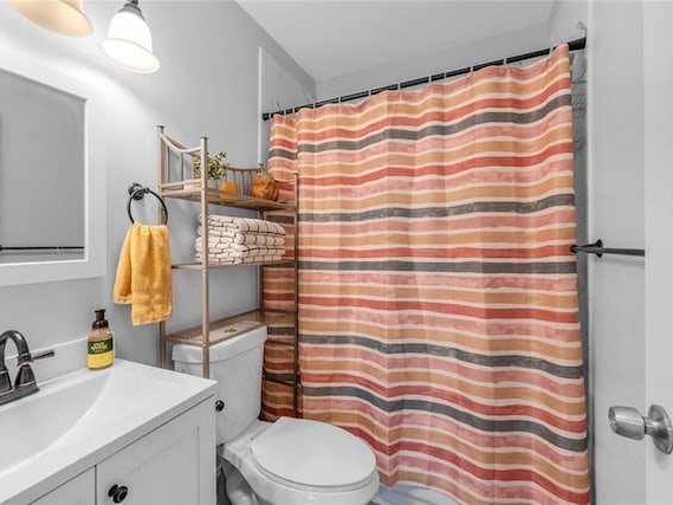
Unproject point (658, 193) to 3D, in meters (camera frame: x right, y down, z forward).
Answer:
(0.47, -0.09, 0.48)

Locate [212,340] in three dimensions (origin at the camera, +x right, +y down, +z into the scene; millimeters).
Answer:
(-491, 345, 1197)

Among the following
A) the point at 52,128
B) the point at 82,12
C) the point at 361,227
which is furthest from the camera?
the point at 361,227

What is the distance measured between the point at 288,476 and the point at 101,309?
32.7 inches

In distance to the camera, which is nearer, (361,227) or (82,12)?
(82,12)

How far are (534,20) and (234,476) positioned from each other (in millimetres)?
2745

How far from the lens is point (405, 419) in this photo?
1509 millimetres

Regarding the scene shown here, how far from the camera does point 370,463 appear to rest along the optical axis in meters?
1.13

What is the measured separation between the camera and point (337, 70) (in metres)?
2.20

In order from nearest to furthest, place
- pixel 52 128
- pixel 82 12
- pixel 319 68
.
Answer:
pixel 82 12 → pixel 52 128 → pixel 319 68

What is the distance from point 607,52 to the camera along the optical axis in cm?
106

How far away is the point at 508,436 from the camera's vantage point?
130 cm

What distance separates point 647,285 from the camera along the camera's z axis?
0.50 m

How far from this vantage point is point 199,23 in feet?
4.48

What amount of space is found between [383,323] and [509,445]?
68 cm

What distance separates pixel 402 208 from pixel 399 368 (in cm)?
76

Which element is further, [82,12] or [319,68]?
[319,68]

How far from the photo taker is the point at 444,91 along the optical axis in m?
1.42

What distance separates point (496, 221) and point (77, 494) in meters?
1.48

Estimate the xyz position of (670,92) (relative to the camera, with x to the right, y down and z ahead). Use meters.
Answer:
(0.46, -0.22, 0.45)

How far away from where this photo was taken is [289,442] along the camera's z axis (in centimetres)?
120

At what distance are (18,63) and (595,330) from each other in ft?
6.67

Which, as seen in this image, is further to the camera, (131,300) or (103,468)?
(131,300)
